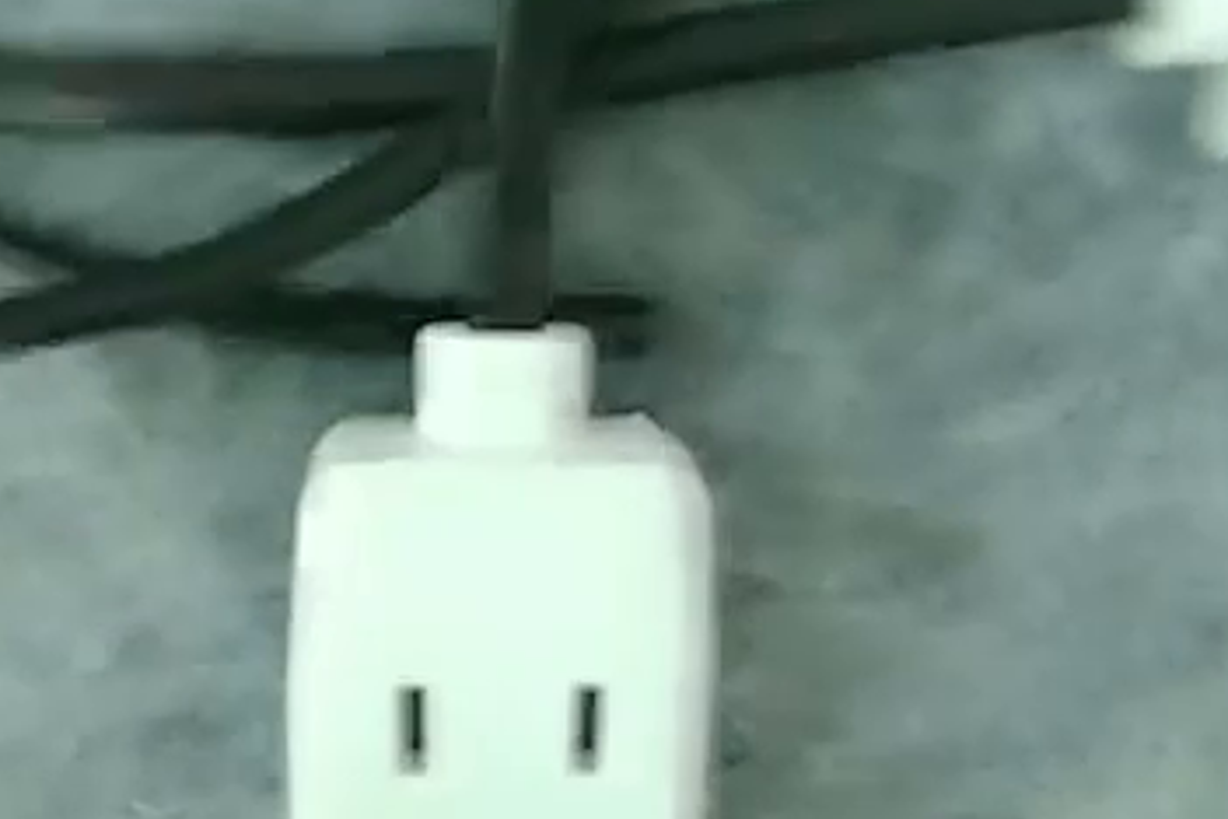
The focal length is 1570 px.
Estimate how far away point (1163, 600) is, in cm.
13.3
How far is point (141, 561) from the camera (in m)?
0.128
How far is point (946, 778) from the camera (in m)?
0.137
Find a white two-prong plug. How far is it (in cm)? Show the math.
Position in the image: (502, 656)
Opposite edges: (288, 710), (711, 710)
Size in pixels = 711 − 288 = 423 px
Actual size ≈ 2.7 cm
Distance from the camera = focal length × actual size ÷ size in pixels = 1570 × 2.7 ÷ 423 = 10.0 cm
